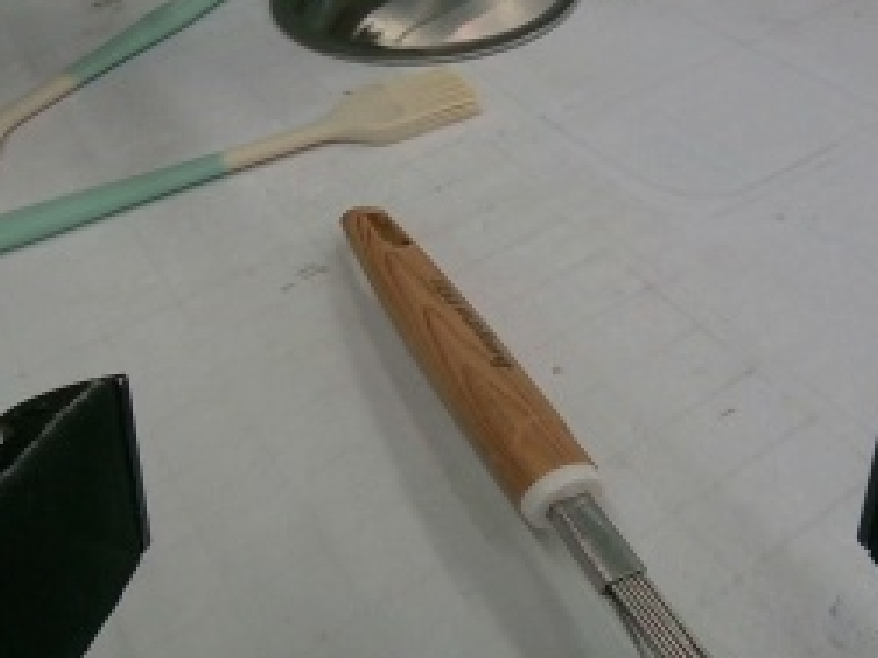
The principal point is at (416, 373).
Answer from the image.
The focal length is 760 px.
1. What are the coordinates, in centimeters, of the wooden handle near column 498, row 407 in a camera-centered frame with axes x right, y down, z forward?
1.8, 0.8, 16.9
